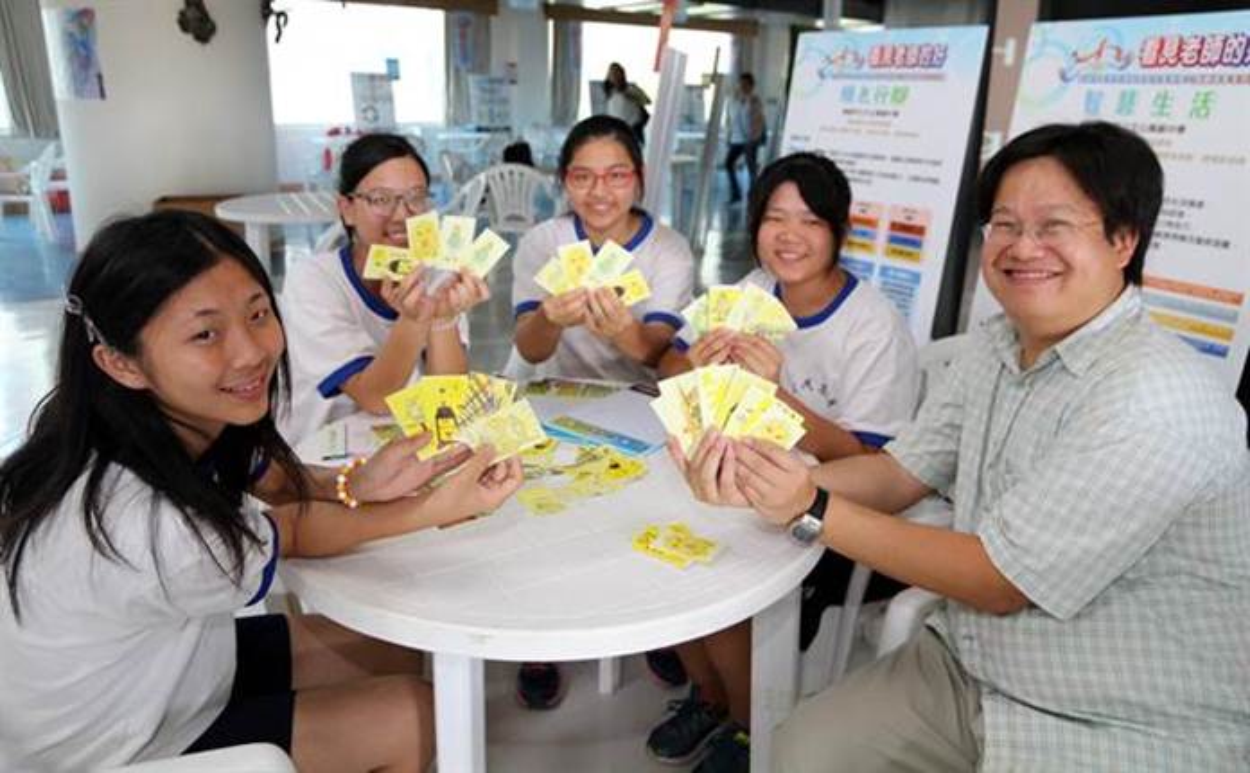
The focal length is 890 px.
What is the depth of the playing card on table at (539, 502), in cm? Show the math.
Endpoints: (518, 499), (567, 499)
True span ≈ 8.4 cm
Span in the image = 567 - 518 = 49 px
Depth = focal length × true span / span in the image = 890 × 8.4 / 49 = 152.6 cm
